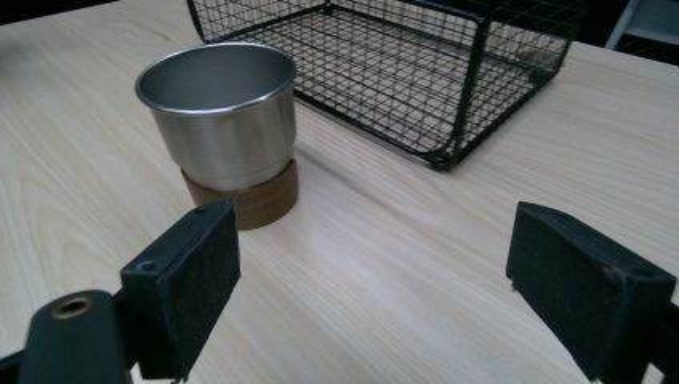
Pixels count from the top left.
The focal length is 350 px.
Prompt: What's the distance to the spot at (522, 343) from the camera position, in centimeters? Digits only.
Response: 16.2

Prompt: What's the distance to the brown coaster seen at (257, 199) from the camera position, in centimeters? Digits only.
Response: 19.8

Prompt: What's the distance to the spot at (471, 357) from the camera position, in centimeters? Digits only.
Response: 15.8

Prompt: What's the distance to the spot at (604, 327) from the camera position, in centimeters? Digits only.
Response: 6.4

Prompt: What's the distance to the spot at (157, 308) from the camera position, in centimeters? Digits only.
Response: 6.0

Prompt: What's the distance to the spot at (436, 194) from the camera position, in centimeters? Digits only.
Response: 23.3

